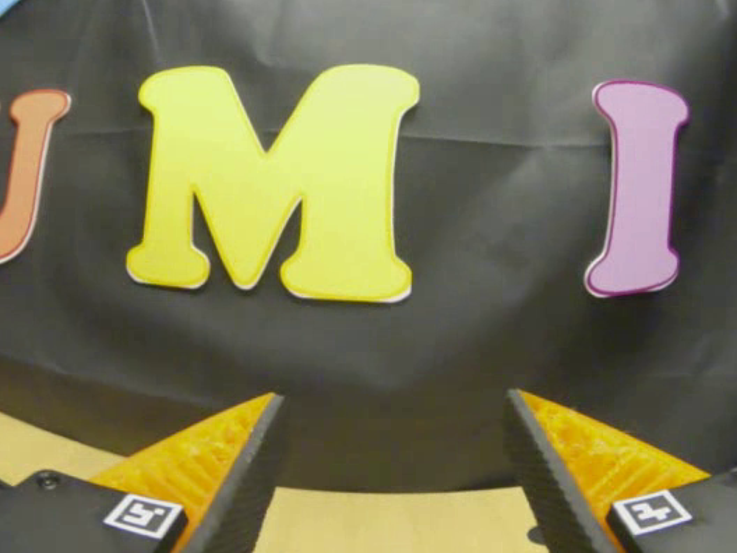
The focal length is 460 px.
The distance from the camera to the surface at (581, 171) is 48 centimetres.
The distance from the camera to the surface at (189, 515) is 8 centimetres.
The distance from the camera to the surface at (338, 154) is 49 centimetres.
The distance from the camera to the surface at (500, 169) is 49 centimetres.
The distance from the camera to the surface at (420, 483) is 59 centimetres.
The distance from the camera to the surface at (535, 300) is 51 centimetres.
